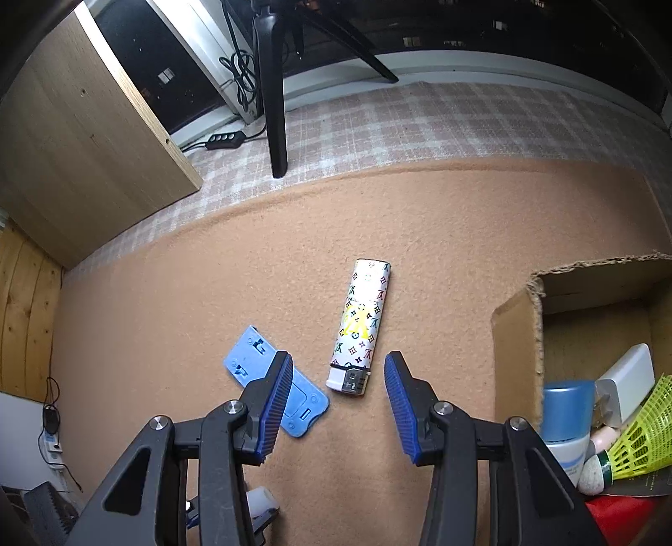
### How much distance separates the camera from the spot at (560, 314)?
Approx. 12 centimetres.

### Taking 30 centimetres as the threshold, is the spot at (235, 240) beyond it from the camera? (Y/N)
N.

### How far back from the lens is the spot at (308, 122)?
Approx. 25 centimetres.

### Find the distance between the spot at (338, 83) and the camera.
Approx. 25 centimetres.

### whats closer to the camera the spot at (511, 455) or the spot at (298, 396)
The spot at (511, 455).

